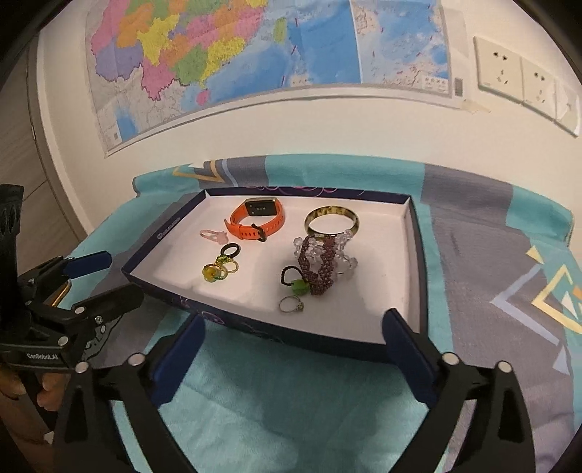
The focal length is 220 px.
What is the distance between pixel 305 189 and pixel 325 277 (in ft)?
0.436

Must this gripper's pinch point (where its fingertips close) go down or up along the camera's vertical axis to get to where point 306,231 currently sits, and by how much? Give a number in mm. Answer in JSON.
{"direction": "up", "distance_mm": 59}

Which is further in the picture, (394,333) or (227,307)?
(227,307)

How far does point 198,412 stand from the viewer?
0.118 metres

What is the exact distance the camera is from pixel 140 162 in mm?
477

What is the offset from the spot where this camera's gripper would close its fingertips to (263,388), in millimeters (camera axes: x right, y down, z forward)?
(-21, 57, 2)

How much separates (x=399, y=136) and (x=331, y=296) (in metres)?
0.254

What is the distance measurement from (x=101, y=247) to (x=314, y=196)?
1.316ft

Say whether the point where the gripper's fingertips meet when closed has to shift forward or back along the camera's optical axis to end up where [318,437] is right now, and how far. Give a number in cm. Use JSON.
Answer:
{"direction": "back", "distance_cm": 2.8}

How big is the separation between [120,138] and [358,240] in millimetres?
687

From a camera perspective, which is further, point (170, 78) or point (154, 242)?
point (170, 78)

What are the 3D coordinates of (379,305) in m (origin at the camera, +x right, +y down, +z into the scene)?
(0.070, 0.044, 0.167)

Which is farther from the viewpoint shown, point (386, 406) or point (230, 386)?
point (230, 386)

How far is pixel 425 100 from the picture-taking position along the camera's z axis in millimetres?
215

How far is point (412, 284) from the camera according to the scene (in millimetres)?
170

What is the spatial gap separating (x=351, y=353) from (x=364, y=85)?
12.70 inches

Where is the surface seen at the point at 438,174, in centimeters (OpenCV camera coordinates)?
(21.3, -11.3, 26.2)

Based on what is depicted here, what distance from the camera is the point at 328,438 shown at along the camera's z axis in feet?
0.327

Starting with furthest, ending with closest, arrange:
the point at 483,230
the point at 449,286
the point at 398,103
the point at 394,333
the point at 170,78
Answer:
the point at 170,78
the point at 398,103
the point at 483,230
the point at 449,286
the point at 394,333

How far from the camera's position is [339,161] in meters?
0.314

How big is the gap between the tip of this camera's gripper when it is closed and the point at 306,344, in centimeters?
3.0

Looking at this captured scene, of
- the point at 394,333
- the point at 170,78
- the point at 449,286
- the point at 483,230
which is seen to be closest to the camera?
the point at 394,333

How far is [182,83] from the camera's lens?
0.987 ft

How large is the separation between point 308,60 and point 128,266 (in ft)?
1.197

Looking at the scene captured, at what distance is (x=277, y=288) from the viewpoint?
196 millimetres

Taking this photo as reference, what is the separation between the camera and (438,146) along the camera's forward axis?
250 mm

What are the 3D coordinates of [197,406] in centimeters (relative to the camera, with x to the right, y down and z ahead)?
(-6.9, 11.2, 12.2)
